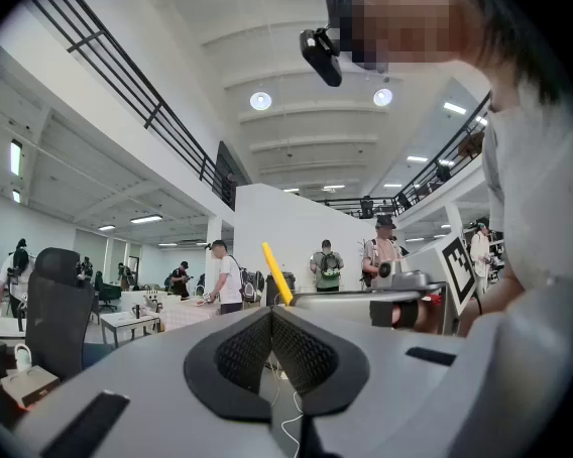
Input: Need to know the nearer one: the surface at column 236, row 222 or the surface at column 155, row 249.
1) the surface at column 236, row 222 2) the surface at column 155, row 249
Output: 1
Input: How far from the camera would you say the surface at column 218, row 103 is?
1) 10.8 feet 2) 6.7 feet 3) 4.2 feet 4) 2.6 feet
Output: 1
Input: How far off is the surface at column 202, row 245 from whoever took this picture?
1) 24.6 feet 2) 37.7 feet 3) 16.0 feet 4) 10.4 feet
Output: 3
